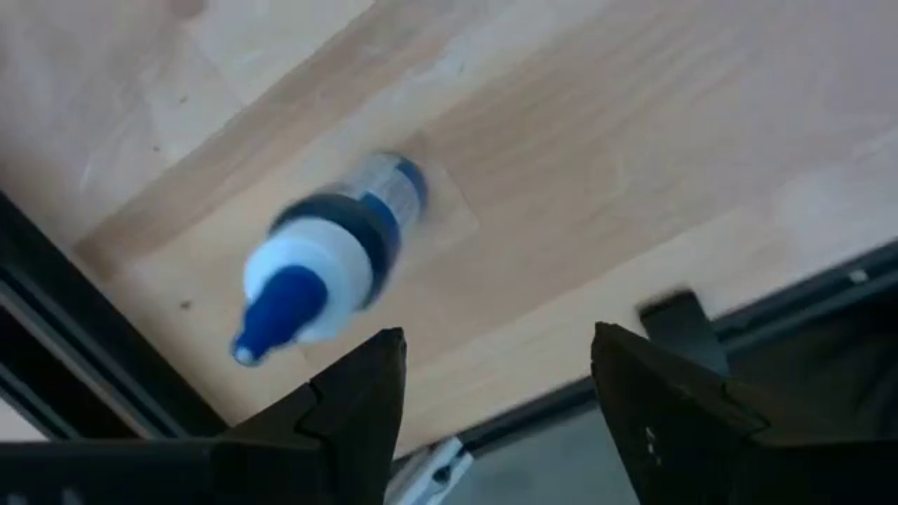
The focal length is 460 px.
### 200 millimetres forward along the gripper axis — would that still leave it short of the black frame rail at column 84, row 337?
no

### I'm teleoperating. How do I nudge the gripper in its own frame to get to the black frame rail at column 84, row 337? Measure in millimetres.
left by 185 millimetres / down by 53 millimetres / forward by 90 millimetres

